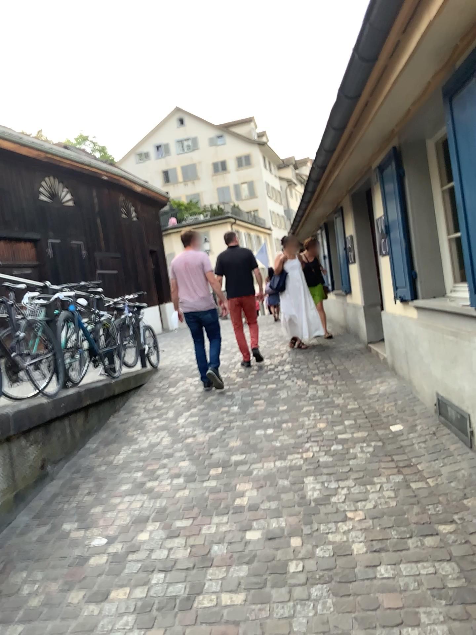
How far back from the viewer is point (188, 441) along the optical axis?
445 centimetres

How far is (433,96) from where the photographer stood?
3.41m

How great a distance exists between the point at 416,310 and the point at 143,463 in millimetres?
2425

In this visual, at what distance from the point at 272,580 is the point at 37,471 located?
2251 mm

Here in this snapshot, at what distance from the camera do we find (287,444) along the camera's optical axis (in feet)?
13.3

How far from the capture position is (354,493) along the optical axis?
10.3 feet

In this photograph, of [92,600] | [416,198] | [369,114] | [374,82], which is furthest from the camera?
[416,198]

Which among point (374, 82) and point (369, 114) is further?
point (369, 114)

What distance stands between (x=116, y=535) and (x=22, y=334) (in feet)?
5.56

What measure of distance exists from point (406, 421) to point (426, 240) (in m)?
1.43

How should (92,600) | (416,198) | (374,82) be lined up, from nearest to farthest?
1. (92,600)
2. (374,82)
3. (416,198)

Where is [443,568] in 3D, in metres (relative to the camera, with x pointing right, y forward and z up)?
(0.90, 2.34, -1.11)

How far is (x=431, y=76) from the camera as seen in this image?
3000mm

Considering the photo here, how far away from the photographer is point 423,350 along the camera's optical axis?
4031mm

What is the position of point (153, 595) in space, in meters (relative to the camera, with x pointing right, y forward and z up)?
(-0.39, 2.43, -1.28)

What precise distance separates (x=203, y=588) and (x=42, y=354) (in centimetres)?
252

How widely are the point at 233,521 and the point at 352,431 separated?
1.46 m

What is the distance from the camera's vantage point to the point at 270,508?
3.09 metres

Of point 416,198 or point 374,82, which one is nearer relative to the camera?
point 374,82

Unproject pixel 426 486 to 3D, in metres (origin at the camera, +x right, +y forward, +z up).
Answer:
(1.09, 3.08, -0.99)

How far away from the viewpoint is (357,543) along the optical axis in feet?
8.59

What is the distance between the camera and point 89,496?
365 centimetres
